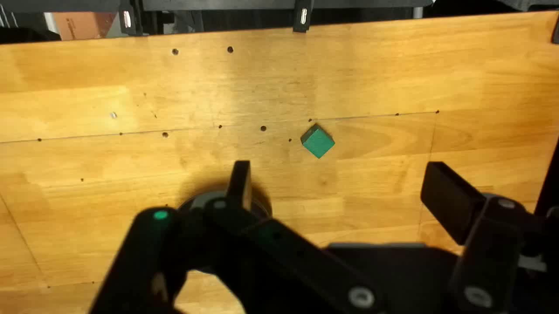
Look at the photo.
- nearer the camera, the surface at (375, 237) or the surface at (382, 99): surface at (382, 99)
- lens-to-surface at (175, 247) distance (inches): 4.1
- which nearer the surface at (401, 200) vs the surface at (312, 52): surface at (312, 52)
